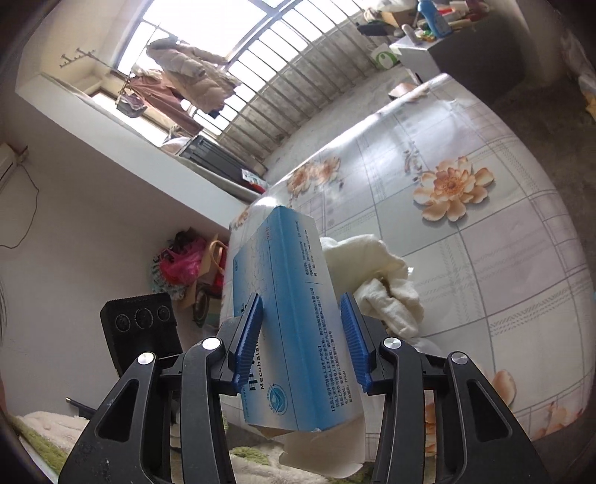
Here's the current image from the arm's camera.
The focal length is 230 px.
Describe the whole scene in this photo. A black gripper with blue pads is in front of a table with a checked, floral covering, with a printed box between its jaws and a pale cloth nearby. Behind the table, clothes hang by a barred window, and assorted belongings sit around the room. The view is tilted and curved, as if taken through a wide-angle lens.
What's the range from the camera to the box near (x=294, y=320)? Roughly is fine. 0.1 m.
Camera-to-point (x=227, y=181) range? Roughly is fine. 1.6 m.
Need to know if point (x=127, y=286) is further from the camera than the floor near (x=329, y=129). No.
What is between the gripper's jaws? A blue and white box with printed text on it is between the jaws.
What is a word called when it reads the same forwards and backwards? It is called a palindrome.
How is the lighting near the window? Very bright and overexposed.
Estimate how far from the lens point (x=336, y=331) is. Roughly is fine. 0.1 m.
